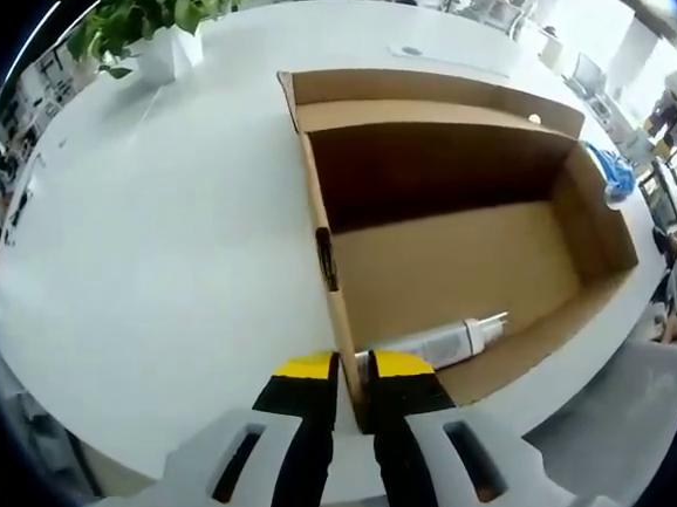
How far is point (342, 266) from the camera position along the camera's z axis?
18.9cm

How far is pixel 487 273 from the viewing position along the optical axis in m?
0.188

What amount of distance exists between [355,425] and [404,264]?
132 millimetres

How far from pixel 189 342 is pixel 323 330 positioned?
0.376 feet

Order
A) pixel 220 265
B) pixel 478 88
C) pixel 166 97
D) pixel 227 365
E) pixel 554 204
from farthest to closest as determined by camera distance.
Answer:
pixel 166 97
pixel 478 88
pixel 554 204
pixel 220 265
pixel 227 365

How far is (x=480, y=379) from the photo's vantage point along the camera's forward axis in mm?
105

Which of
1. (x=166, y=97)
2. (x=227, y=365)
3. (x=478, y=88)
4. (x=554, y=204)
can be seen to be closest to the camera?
(x=227, y=365)

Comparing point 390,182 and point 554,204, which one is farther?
point 554,204

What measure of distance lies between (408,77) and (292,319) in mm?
289

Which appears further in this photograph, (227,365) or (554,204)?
(554,204)

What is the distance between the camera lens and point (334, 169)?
158 millimetres

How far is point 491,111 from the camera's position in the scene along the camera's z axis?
24.6 cm

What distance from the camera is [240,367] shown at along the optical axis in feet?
0.539

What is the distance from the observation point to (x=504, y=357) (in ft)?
0.402

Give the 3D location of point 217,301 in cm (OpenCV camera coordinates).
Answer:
(-9.9, 4.0, 18.2)

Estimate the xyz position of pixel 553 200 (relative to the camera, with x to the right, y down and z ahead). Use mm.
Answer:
(266, -62, 215)

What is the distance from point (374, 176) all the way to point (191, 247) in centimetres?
17.0

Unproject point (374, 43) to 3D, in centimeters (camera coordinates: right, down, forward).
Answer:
(6.2, -40.8, 35.0)

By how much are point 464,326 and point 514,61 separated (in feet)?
2.585

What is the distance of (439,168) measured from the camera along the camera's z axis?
6.85 inches

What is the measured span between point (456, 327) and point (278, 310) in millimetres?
129

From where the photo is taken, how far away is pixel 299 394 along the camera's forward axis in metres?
0.074

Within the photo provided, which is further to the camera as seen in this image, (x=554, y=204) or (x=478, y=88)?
(x=478, y=88)
